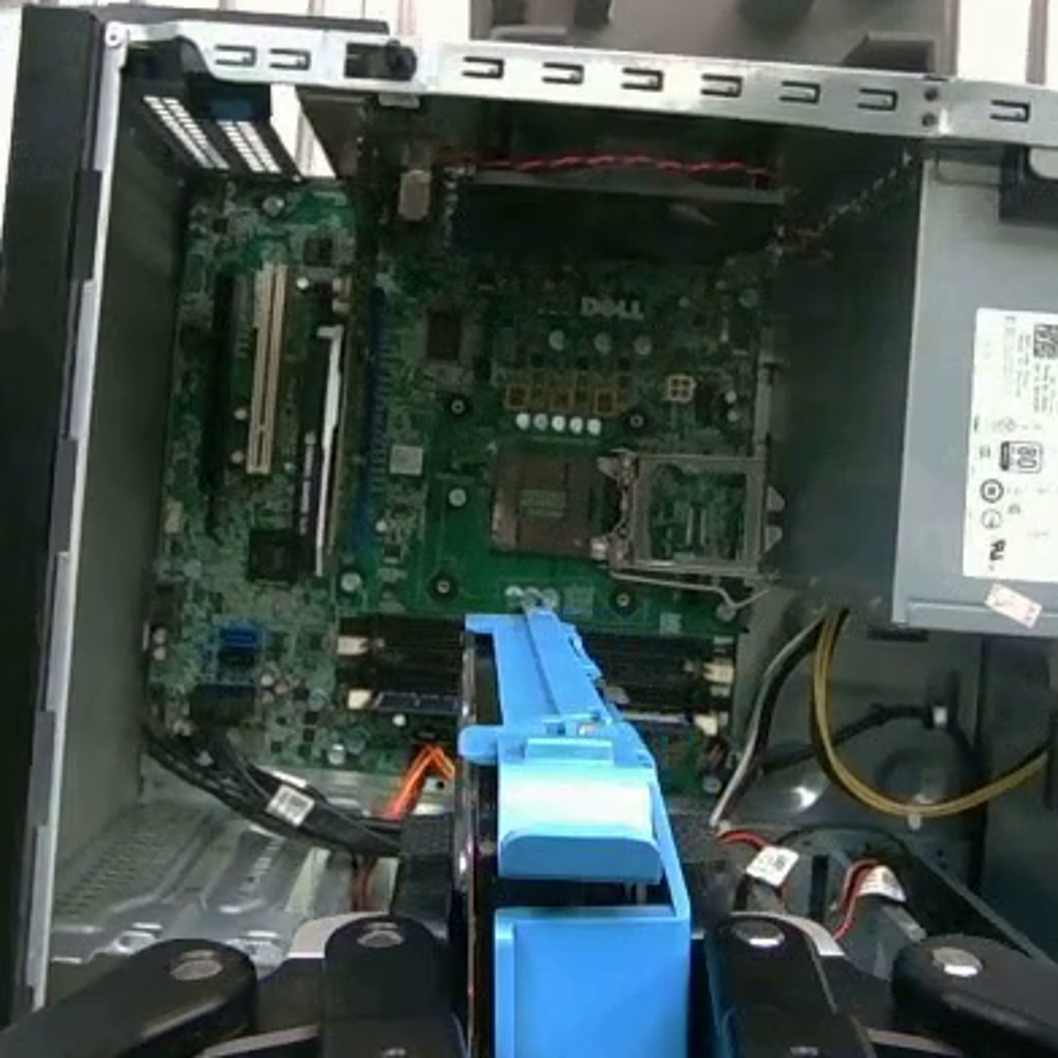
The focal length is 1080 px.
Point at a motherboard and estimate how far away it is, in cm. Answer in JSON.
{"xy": [428, 428], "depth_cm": 44.9}
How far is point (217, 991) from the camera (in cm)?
10.2
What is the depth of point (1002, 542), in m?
0.307
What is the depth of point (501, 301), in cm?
45.0
